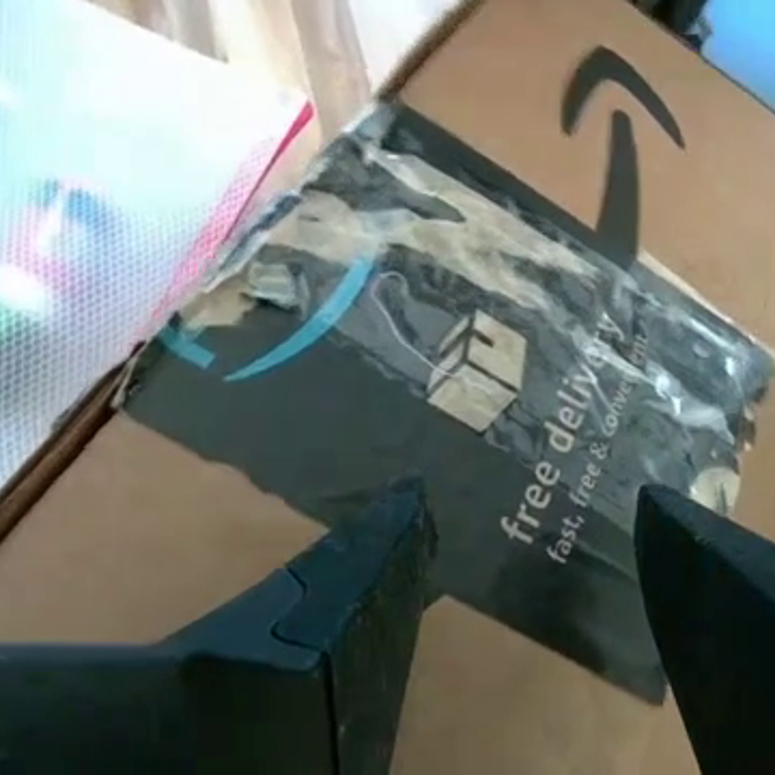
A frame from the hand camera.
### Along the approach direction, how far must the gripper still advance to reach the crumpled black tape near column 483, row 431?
1.5 cm

